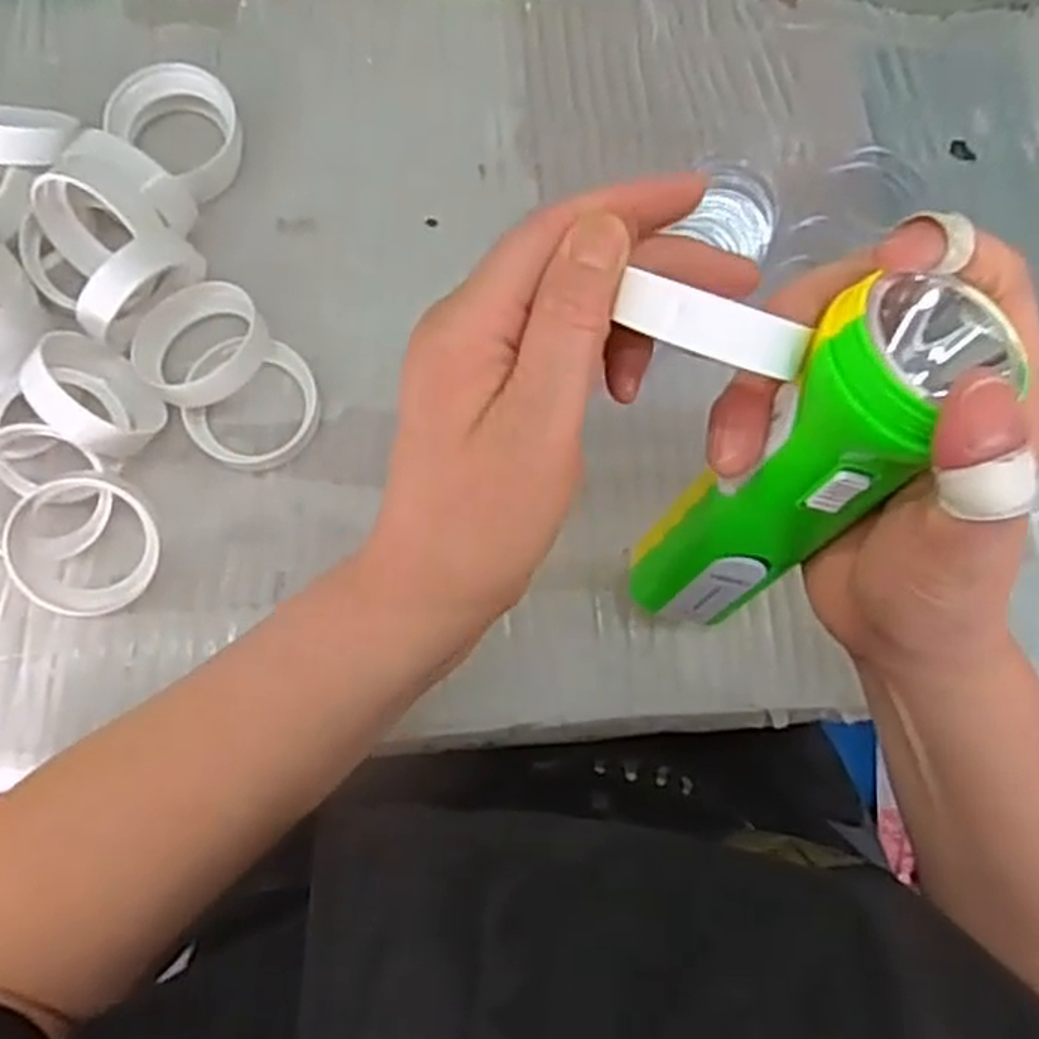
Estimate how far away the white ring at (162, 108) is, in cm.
42.7
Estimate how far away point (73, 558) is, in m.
0.38
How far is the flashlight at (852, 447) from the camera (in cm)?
30.8
